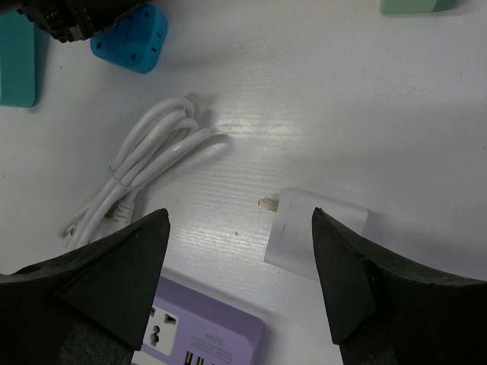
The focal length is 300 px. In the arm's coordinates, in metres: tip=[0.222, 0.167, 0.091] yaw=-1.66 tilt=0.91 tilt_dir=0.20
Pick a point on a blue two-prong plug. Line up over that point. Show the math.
Blue two-prong plug: at (131, 45)
Going straight down, the gripper lands at: (279, 204)
Error right in the image ~ -0.126 m
Error up in the image ~ 0.131 m
Image right, in the arm's axes = (cos(yaw), sin(yaw)) = (cos(-1.66), sin(-1.66)) = (-0.089, -0.996)
Image up, in the arm's axes = (-sin(yaw), cos(yaw)) = (0.996, -0.089)
Move = error right * image right + error up * image up = -0.126 * (-0.089, -0.996) + 0.131 * (0.996, -0.089) = (0.142, 0.114) m
Target = tip + move = (0.222, 0.167) + (0.142, 0.114) = (0.364, 0.281) m
Length of the move = sqrt(0.142**2 + 0.114**2) = 0.182 m
Already lined up (within 0.02 m)? 0.182 >= 0.02, so no
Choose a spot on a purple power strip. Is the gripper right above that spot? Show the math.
Purple power strip: at (202, 331)
Going straight down, the gripper lands at: (279, 204)
Error right in the image ~ -0.053 m
Error up in the image ~ -0.094 m
Image right, in the arm's axes = (cos(yaw), sin(yaw)) = (cos(-1.66), sin(-1.66)) = (-0.089, -0.996)
Image up, in the arm's axes = (-sin(yaw), cos(yaw)) = (0.996, -0.089)
Move = error right * image right + error up * image up = -0.053 * (-0.089, -0.996) + (-0.094) * (0.996, -0.089) = (-0.089, 0.061) m
Target = tip + move = (0.222, 0.167) + (-0.089, 0.061) = (0.133, 0.228) m
Length of the move = sqrt((-0.089)**2 + 0.061**2) = 0.108 m
Lined up (within 0.02 m)? 0.108 >= 0.02, so no
